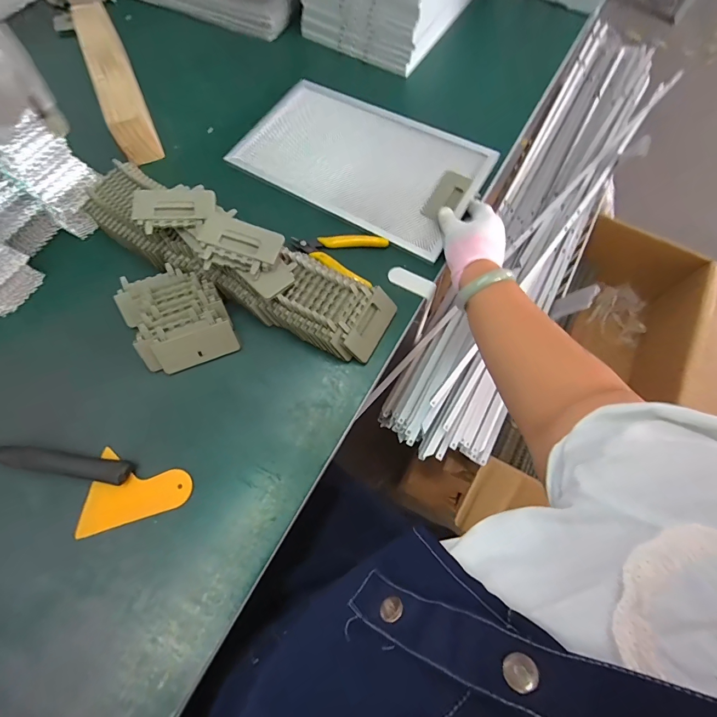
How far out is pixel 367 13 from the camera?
593mm

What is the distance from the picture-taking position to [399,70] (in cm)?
63.5

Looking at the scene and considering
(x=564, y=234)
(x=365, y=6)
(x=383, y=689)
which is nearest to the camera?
(x=383, y=689)

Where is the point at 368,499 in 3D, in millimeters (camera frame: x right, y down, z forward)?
(13, 183, 497)

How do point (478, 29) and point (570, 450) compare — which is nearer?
point (570, 450)

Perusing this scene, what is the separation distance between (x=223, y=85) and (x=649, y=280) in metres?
0.920

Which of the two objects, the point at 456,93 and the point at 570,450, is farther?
the point at 456,93

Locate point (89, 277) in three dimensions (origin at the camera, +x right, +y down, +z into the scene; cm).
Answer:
(-34.7, -10.5, 49.5)

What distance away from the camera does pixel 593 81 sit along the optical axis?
2.755 feet

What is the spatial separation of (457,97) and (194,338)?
0.770 meters

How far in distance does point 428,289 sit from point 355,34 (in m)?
0.472

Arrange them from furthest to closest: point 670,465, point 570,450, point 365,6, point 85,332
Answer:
point 365,6
point 85,332
point 570,450
point 670,465

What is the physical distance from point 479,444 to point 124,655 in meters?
0.473

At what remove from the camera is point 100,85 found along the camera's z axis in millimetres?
521

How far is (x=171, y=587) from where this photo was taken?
364 millimetres

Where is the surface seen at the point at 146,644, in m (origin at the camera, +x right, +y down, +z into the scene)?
(-0.191, 0.258, 0.346)

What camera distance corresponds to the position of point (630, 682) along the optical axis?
0.147 metres

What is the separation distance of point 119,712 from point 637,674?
1.321ft

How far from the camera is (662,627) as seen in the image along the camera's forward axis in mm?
152

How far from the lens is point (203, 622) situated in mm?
355

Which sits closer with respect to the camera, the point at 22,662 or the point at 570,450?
the point at 570,450

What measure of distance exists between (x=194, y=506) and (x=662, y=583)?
377mm

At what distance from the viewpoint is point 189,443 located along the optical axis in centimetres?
41.8
